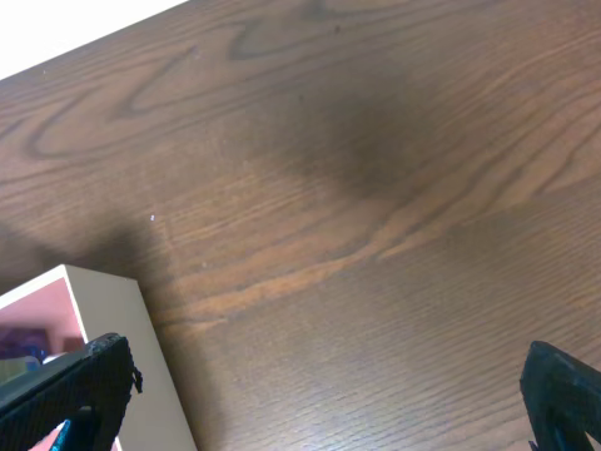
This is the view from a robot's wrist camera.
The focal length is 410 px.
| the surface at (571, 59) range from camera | 0.360 m |
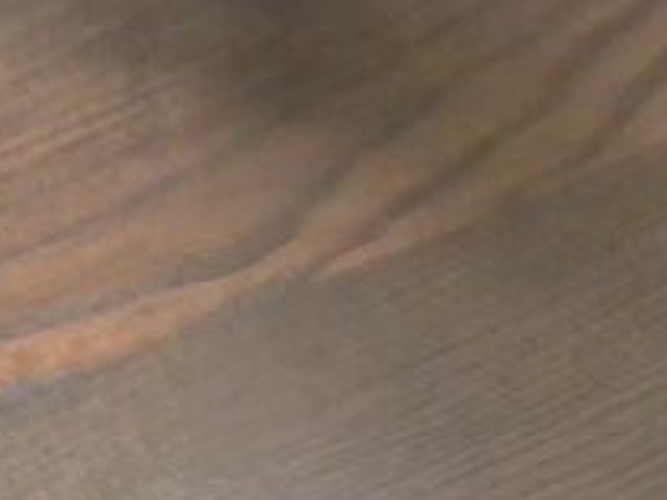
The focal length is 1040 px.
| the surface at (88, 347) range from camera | 0.347 m |
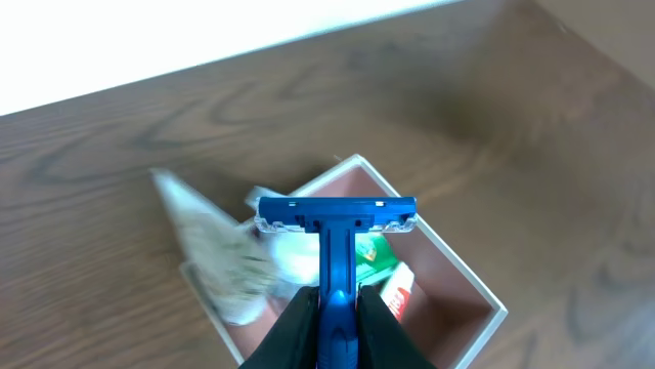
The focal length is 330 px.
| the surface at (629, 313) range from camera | 0.400 m |
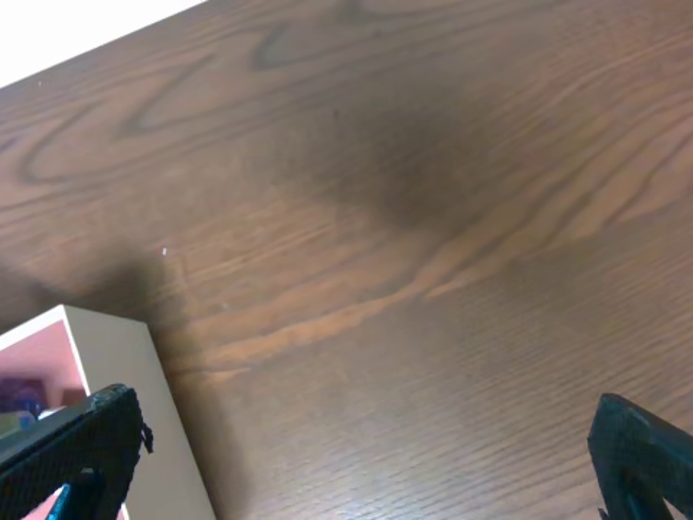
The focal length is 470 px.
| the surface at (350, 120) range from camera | 0.397 m |
